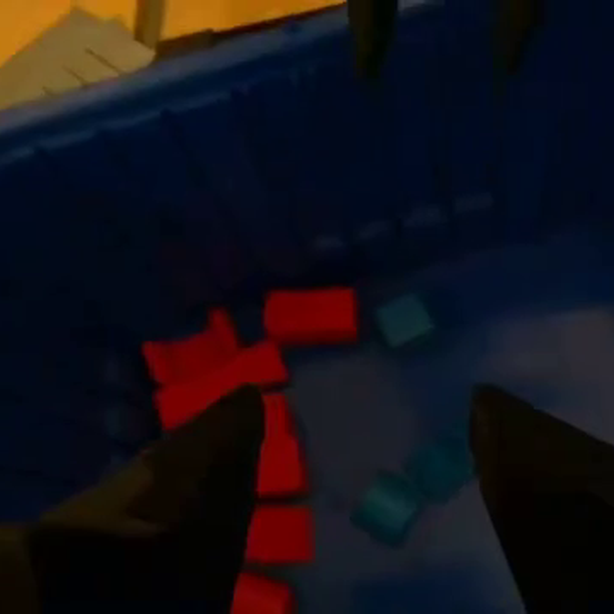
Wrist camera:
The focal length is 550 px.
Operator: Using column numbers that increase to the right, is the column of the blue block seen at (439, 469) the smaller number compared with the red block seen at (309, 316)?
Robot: no
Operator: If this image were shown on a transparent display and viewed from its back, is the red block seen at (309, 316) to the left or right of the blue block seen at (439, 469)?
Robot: right
